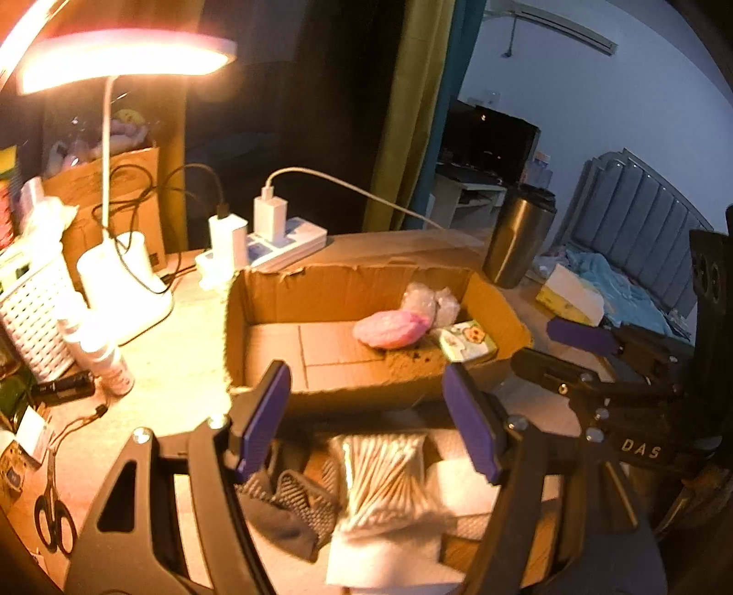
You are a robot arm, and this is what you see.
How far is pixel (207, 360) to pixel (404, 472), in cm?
Approximately 19.7 cm.

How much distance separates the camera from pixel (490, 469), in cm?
That's 6.3 cm.

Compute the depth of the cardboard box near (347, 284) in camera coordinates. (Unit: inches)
Around 10.9 in.

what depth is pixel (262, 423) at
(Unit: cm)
I'd estimate 8.2 cm.

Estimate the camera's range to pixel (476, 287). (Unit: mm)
Roughly 308 mm from the viewpoint.

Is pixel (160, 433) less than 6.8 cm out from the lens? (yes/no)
No

